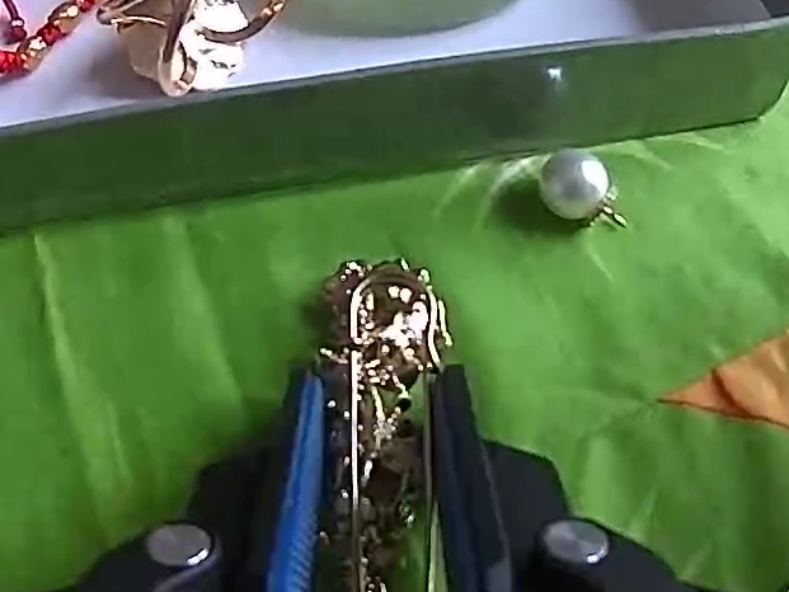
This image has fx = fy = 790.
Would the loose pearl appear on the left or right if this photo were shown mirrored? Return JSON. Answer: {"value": "left"}
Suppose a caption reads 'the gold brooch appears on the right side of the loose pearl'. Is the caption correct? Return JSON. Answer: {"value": "no"}
